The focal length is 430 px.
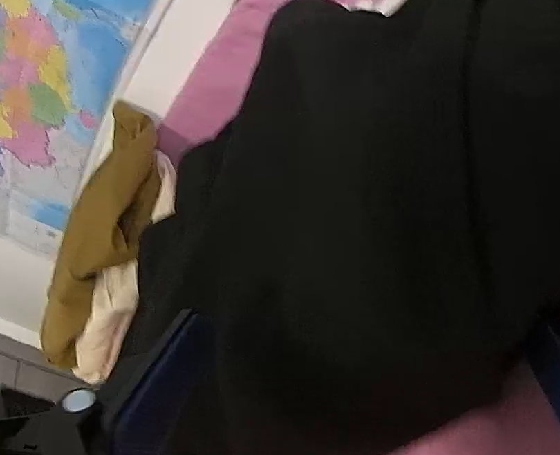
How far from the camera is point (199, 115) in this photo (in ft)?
1.764

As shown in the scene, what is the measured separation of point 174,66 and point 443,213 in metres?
0.488

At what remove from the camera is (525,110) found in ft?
0.245

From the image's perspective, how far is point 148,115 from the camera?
557 mm

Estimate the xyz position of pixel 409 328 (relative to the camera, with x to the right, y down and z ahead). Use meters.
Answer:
(0.030, 0.024, 0.095)

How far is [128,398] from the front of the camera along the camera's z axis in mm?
81

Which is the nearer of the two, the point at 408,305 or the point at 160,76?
the point at 408,305

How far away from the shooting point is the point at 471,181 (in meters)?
0.085

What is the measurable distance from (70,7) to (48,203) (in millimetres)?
439

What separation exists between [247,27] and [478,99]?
40.6cm

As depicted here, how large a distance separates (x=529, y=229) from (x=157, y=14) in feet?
1.599

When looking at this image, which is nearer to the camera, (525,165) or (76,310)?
(525,165)

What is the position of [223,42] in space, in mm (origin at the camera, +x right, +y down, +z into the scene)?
(-71, -209, 454)

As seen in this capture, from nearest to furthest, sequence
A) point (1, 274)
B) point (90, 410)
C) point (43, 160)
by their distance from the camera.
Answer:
point (90, 410)
point (43, 160)
point (1, 274)

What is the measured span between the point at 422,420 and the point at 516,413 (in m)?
0.027

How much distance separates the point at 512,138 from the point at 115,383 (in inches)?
3.98

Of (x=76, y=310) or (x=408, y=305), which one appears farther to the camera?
(x=76, y=310)

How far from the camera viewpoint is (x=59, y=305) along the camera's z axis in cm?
51.0

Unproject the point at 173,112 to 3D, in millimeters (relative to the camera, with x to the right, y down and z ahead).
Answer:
(-148, -152, 551)

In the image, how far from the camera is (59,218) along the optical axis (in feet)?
2.608

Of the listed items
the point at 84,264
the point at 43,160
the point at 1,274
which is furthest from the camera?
the point at 1,274

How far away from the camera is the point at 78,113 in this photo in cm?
57.6

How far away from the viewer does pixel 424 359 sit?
0.095 metres
